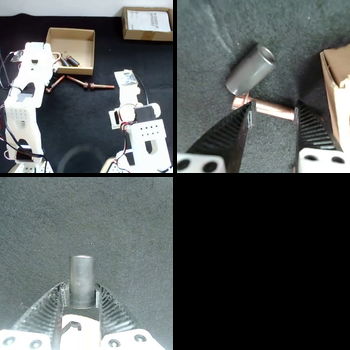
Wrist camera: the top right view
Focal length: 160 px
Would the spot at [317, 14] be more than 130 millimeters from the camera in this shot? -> no
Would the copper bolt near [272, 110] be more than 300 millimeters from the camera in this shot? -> no
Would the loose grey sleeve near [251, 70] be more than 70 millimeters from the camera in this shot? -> yes
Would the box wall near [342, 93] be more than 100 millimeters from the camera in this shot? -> no
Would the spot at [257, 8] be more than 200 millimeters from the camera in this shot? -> no
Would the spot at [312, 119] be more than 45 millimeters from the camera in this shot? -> yes
